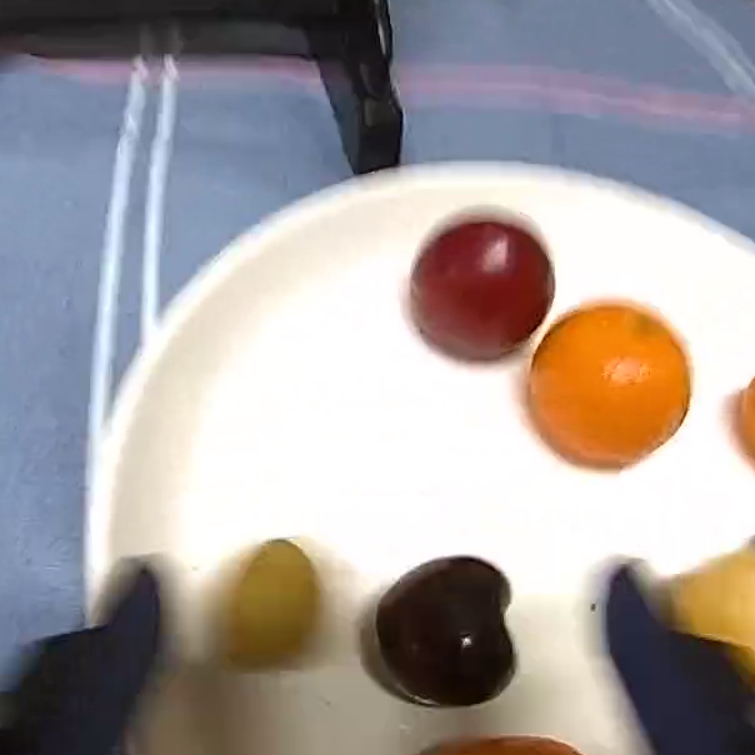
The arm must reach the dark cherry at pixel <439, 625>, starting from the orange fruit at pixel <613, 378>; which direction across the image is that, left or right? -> Left
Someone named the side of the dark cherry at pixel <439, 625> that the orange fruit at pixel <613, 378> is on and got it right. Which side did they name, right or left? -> Right
